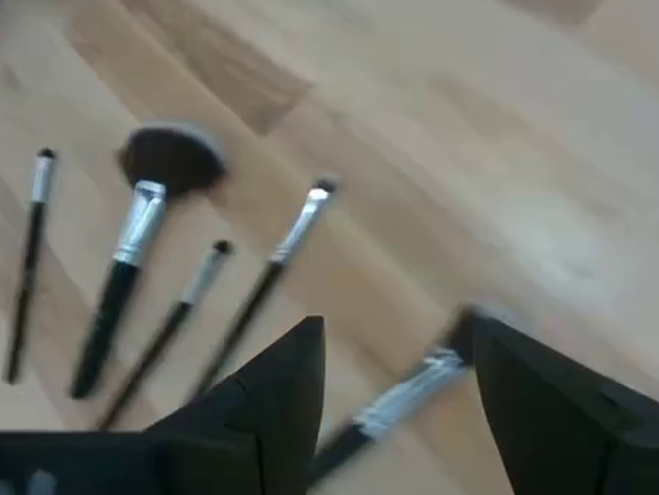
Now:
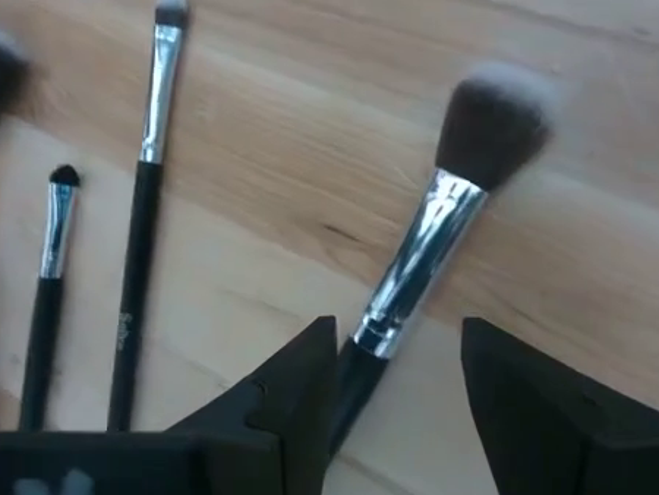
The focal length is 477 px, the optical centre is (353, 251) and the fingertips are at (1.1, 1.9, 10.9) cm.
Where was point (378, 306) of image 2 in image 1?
[376, 405]
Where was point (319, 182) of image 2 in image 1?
[372, 319]
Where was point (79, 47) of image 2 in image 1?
[263, 176]
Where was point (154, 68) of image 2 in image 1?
[303, 209]
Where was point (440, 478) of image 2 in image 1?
out of view
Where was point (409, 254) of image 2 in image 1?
[408, 384]
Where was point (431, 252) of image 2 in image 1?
[423, 390]
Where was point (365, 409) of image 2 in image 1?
[343, 464]
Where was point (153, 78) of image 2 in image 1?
[300, 214]
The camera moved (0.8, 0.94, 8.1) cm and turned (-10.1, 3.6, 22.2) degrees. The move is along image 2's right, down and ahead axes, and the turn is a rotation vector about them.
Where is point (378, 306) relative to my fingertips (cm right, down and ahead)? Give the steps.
Match in image 1: (376, 405)
Lens distortion: small
Without the rotation = (376, 405) rotated by (10.1, -3.6, -22.2) degrees = (385, 304)
Shift in x = 385 - 378 = 7 px, too small to triangulate
Depth ~ 11.7 cm
Right of the camera = (x - centre x) * depth / focal length = (378 - 353) * 11.7 / 477 = 0.6 cm
Down from the camera = (y - centre y) * depth / focal length = (306 - 251) * 11.7 / 477 = 1.3 cm
Offset = (right, down, depth) - fingertips = (0.6, 1.3, 11.7) - (1.1, 1.9, 10.9) = (-0.5, -0.6, 0.8) cm
If I closed now, would that point be between the fingertips? maybe
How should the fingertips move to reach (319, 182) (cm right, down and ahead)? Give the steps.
Match in image 1: (372, 319)
Lens distortion: small
Without the rotation = (372, 319) rotated by (10.1, -3.6, -22.2) degrees = (351, 230)
Shift in y = 230 - 182 = 48 px
Pixels from centre = 230 - 251 = -21 px
Depth = (focal length * move down - pixels from centre * move ahead) / shift = (477 * 0.94 - (-21) * 8.1) / 48 = (448.38 - (-170.1)) / 48 = 618.48 / 48 = 12.9 cm
Right of the camera = (x - centre x) * depth / focal length = (319 - 353) * 12.9 / 477 = -0.9 cm
Down from the camera = (y - centre y) * depth / focal length = (182 - 251) * 12.9 / 477 = -1.9 cm
Offset = (right, down, depth) - fingertips = (-0.9, -1.9, 12.9) - (1.1, 1.9, 10.9) = (-2.0, -3.8, 2.0) cm
If I closed now, would that point be between the fingertips? no
